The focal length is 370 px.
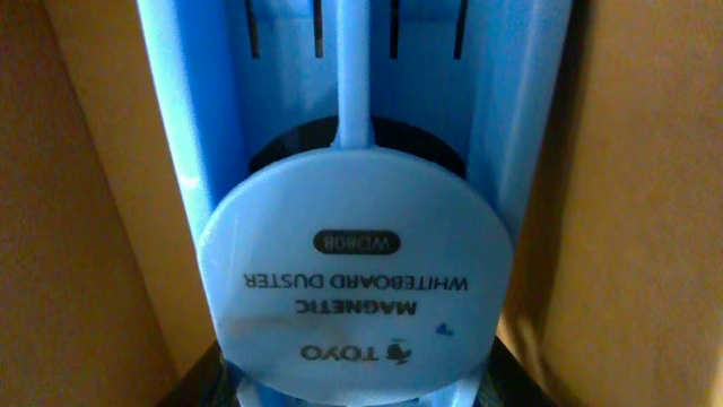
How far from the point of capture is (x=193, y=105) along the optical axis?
0.06 meters

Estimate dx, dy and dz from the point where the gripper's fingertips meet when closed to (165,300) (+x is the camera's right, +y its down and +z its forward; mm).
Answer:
(-80, 6, 58)

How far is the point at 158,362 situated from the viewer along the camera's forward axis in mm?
158

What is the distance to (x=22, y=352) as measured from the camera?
0.11m

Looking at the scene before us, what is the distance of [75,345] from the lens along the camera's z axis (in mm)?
123

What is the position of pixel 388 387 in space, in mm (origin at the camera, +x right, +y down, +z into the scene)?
(5, 33, 66)

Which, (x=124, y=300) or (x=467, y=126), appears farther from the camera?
(x=124, y=300)

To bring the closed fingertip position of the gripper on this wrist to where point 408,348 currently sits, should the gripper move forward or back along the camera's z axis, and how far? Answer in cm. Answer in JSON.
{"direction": "back", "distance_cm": 3.2}

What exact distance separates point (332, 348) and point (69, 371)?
0.372 ft

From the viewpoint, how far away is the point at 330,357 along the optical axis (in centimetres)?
6.4

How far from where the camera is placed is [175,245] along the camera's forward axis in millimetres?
143

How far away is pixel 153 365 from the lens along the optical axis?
0.15 meters

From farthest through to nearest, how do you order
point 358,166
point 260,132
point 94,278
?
1. point 94,278
2. point 260,132
3. point 358,166

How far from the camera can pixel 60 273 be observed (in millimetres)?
118

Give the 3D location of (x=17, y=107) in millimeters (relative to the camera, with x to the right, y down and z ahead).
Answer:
(-100, -28, 107)

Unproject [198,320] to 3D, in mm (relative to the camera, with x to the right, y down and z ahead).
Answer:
(-68, 50, 154)

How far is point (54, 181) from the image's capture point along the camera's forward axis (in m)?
0.12

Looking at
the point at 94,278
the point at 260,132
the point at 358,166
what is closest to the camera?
the point at 358,166

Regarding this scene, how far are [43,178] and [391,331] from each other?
11.9cm

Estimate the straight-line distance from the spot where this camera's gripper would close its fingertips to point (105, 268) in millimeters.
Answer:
101

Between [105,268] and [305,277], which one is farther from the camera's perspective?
[105,268]

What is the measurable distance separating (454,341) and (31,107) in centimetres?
13.6

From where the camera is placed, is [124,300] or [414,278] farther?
[124,300]

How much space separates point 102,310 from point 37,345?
0.02 meters

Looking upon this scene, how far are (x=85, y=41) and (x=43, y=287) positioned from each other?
0.08 m

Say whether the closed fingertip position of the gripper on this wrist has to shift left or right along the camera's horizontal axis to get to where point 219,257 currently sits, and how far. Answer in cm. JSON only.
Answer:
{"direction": "left", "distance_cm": 2.2}

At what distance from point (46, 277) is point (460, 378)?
0.13m
